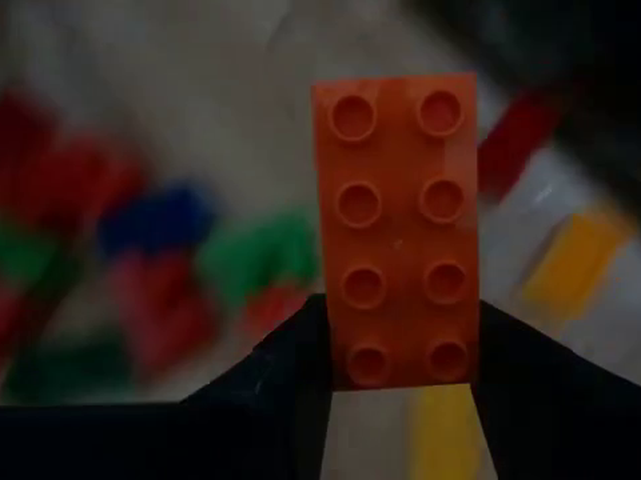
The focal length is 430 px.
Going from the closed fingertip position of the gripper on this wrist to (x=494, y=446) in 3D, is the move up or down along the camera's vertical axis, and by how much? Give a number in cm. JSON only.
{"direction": "down", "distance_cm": 2.2}

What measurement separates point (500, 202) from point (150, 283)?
222 mm

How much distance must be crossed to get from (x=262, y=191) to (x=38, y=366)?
0.16 meters

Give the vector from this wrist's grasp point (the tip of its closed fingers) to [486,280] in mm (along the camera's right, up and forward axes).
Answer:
(83, -6, 153)

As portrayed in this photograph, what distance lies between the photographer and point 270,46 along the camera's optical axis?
341mm

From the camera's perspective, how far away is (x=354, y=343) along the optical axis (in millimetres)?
90

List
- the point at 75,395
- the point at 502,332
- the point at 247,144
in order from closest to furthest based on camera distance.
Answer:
the point at 502,332 → the point at 75,395 → the point at 247,144

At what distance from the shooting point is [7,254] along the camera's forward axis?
0.27 metres

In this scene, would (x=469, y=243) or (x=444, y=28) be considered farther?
(x=444, y=28)

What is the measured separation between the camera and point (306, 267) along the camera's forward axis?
0.27 m

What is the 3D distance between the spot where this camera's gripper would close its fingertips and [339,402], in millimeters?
154

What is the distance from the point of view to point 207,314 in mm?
256

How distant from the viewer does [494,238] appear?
27.0 centimetres

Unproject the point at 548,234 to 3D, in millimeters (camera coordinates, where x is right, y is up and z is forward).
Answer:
(147, 4, 268)

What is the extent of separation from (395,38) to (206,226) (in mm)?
208

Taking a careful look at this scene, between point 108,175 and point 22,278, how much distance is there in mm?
78

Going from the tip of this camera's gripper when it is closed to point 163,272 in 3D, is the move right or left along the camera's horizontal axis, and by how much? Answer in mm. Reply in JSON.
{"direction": "left", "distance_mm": 110}

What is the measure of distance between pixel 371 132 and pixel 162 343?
0.20 meters

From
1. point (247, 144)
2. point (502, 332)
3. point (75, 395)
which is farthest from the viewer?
point (247, 144)

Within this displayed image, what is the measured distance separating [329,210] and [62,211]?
0.821 feet

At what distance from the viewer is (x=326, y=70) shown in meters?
0.33

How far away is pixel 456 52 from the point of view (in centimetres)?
32.9

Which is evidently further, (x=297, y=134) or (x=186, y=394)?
(x=297, y=134)

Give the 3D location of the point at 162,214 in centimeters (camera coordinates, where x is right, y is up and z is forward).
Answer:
(-9.6, 1.6, 27.5)

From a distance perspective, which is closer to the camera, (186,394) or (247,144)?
(186,394)

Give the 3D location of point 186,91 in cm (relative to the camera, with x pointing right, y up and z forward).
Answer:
(-9.8, 11.0, 32.9)

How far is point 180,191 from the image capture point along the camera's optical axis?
28.9 cm
